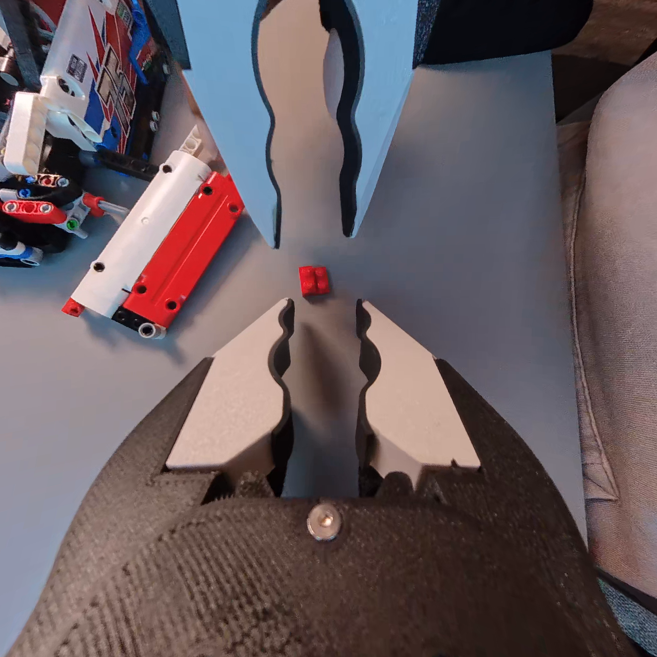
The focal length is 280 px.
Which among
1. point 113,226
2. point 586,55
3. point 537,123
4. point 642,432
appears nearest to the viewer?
point 642,432

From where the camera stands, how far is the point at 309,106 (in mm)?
197

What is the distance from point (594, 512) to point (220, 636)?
216mm

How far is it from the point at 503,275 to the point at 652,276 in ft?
0.207

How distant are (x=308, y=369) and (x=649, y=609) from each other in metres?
0.252

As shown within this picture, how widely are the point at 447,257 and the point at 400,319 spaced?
0.053 metres

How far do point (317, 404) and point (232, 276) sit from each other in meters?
0.089

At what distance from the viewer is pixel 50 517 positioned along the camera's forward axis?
13.1 cm

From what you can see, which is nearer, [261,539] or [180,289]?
[261,539]

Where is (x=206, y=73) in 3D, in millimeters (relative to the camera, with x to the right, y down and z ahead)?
(-36, -76, 83)

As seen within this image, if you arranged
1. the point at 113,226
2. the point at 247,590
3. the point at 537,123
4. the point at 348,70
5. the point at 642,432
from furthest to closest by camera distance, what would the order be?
the point at 537,123
the point at 113,226
the point at 642,432
the point at 348,70
the point at 247,590

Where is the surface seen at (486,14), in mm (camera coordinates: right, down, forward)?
(113, -225, 202)

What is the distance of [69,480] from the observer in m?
0.135

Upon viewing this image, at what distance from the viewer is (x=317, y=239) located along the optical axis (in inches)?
6.88

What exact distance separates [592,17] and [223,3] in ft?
7.009

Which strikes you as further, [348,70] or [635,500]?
[635,500]

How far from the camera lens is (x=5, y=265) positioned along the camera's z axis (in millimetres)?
155

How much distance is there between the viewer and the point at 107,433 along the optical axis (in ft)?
0.464

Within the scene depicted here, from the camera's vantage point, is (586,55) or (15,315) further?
(586,55)

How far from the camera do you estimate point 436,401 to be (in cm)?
7.9

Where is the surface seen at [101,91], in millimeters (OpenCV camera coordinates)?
(-120, -126, 149)

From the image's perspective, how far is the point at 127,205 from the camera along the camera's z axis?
6.73 inches

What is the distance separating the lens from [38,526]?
0.426ft
